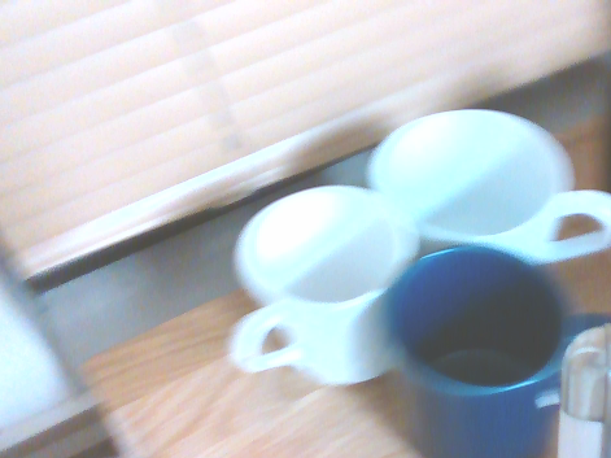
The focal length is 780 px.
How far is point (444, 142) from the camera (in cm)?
45.4
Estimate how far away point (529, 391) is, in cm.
33.6
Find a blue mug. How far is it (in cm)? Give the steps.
Position in the image: (485, 327)
Edges: (421, 452), (528, 263)
Size in pixels = √((528 − 421)² + (452 − 263)²) = 217 px
Real size ≈ 11.1 cm
Distance = focal length × real size ÷ size in pixels = 780 × 11.1 ÷ 217 = 39.9 cm
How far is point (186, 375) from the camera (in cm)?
45.7
